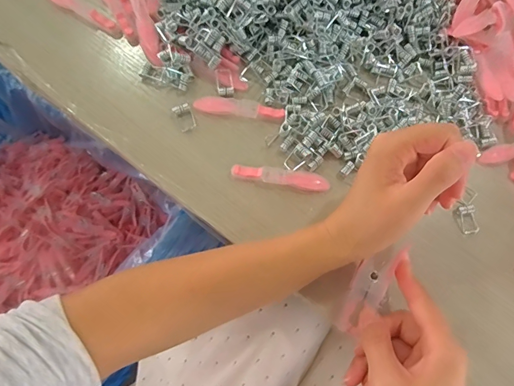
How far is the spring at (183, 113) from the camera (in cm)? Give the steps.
Edges: (179, 104), (190, 131)
Physical size ~ 2.5 cm
Size in the image = sqrt((190 - 179)**2 + (131 - 104)**2) = 29 px
Focal length ~ 380 px
Depth = focal length * physical size / size in the image = 380 * 2.5 / 29 = 32.8 cm
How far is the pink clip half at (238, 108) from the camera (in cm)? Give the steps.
Edges: (192, 102), (285, 113)
Physical size ~ 8.1 cm
Size in the image = sqrt((285 - 192)**2 + (113 - 102)**2) = 94 px
Depth = focal length * physical size / size in the image = 380 * 8.1 / 94 = 32.7 cm
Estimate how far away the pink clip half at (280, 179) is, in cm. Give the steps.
Edges: (231, 169), (330, 185)
Physical size ~ 8.3 cm
Size in the image = sqrt((330 - 231)**2 + (185 - 169)**2) = 100 px
Depth = focal length * physical size / size in the image = 380 * 8.3 / 100 = 31.5 cm
